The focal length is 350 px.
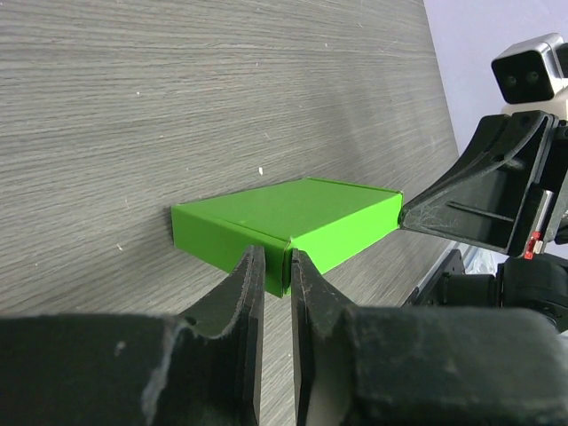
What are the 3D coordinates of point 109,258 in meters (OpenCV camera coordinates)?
(-0.086, 0.021, 0.169)

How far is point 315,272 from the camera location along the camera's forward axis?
0.371ft

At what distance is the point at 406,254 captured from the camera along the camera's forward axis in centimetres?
41.7

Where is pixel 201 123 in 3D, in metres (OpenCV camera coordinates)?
(-0.053, -0.058, 0.221)

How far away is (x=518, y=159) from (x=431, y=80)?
39.4cm

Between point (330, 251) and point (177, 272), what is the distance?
8.7cm

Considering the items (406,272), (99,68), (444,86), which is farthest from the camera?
(444,86)

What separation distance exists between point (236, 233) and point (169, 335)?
4.93 inches

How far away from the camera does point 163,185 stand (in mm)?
196

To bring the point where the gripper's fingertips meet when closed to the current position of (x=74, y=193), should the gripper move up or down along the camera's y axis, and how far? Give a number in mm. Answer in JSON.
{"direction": "up", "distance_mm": 28}

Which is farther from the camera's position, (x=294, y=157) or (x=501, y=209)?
(x=294, y=157)

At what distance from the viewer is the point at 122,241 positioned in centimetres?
17.5

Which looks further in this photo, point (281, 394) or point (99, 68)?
point (281, 394)

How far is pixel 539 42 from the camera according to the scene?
0.799ft

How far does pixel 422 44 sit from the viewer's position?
56.6cm

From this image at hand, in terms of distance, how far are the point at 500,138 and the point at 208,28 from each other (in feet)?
0.711

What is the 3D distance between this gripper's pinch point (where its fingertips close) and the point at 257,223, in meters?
0.025

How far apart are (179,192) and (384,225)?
0.127 meters

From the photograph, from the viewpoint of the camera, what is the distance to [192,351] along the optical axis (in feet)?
0.138

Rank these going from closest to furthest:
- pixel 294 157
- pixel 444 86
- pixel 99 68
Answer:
1. pixel 99 68
2. pixel 294 157
3. pixel 444 86

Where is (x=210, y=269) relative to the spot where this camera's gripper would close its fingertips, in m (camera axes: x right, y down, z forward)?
(-0.042, 0.015, 0.062)

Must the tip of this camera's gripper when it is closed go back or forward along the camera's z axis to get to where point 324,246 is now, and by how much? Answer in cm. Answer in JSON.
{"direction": "forward", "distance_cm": 1.9}

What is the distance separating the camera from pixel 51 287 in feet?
0.492

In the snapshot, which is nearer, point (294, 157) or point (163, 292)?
point (163, 292)

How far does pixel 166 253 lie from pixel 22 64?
109mm

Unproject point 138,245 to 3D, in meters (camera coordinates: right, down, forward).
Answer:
(-0.076, 0.016, 0.181)

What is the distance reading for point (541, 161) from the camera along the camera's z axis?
0.235m
